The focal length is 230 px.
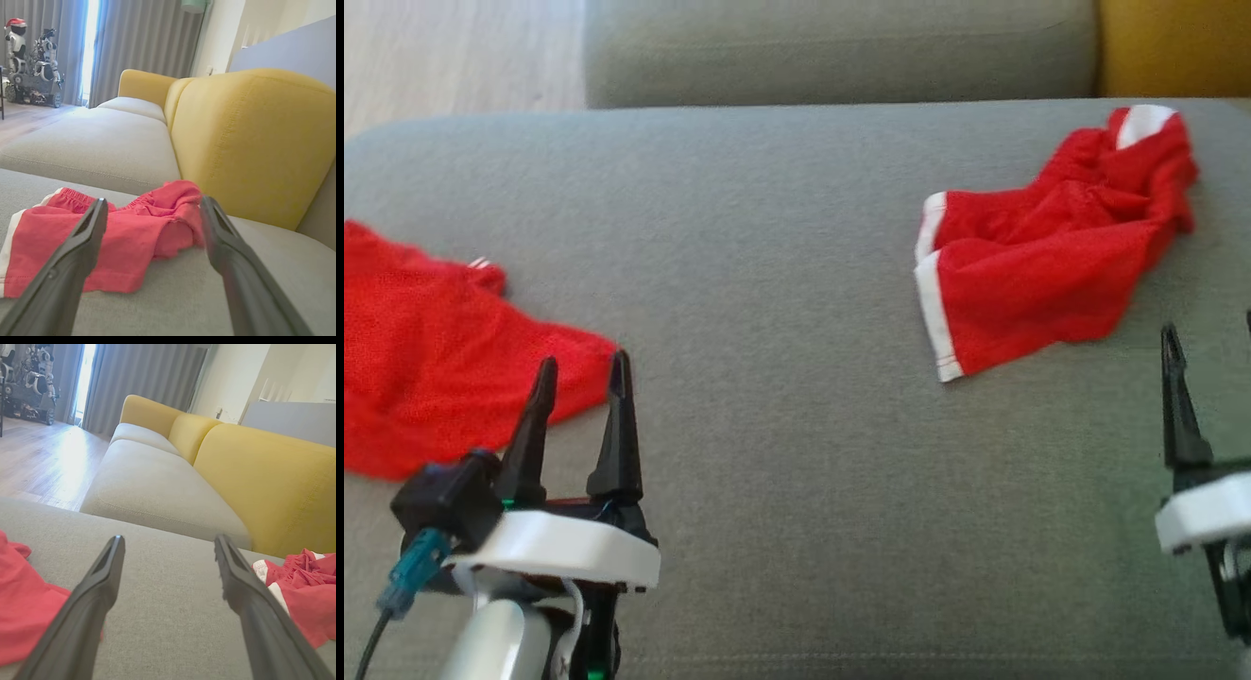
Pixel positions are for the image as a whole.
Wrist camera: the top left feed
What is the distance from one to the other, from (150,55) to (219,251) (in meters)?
3.85

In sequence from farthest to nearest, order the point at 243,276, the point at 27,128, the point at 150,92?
the point at 150,92 > the point at 27,128 > the point at 243,276

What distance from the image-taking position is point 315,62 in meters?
0.79

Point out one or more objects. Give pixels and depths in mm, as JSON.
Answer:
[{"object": "yellow backrest", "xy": [252, 139], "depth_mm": 557}, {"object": "shorts", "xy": [131, 243], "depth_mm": 226}]

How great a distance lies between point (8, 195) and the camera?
1.114 feet

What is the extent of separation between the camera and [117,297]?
0.22 m

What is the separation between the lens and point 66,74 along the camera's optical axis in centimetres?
352.0

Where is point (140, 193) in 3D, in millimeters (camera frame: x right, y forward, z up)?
(-77, 636, -73)

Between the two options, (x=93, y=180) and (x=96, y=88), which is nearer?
(x=93, y=180)

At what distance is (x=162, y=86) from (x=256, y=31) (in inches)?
51.22

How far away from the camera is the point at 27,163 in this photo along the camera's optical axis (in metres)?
0.60

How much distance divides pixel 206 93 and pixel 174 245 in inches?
25.11

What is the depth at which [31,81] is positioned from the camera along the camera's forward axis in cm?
303.5

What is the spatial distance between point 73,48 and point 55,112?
46.95 inches

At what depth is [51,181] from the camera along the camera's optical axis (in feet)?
1.46

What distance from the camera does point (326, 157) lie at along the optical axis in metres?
0.58

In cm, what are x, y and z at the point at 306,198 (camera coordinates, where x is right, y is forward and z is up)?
(36.0, 61.6, -8.0)
